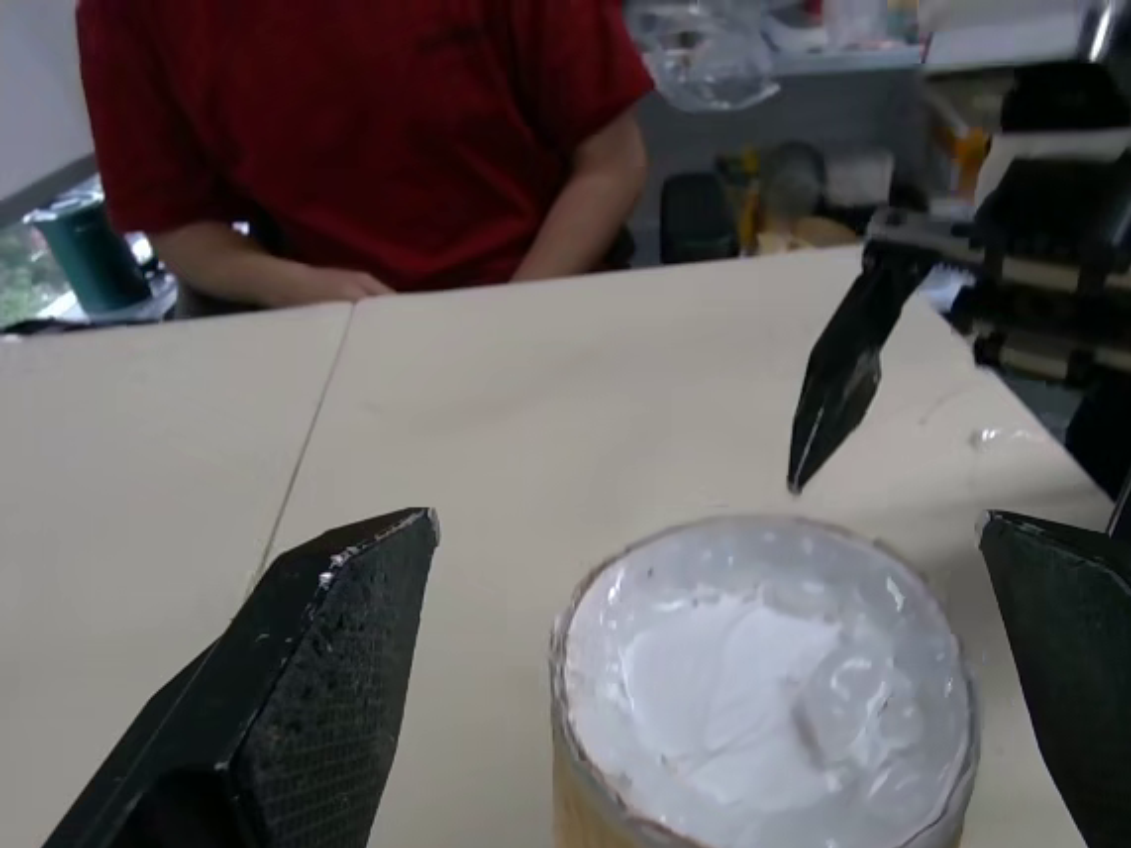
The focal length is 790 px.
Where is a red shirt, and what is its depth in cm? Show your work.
Position in the image: (377, 121)
Edges: (98, 145), (577, 145)
Apparent size = 577 - 98 = 479 px
Physical size ≈ 50.5 cm
Distance from the camera = focal length · physical size / apparent size = 790 · 50.5 / 479 = 83.3 cm
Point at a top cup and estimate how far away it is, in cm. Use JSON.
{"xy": [763, 734], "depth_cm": 12.0}
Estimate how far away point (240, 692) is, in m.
0.060
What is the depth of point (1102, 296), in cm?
19.2
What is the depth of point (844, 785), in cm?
11.4
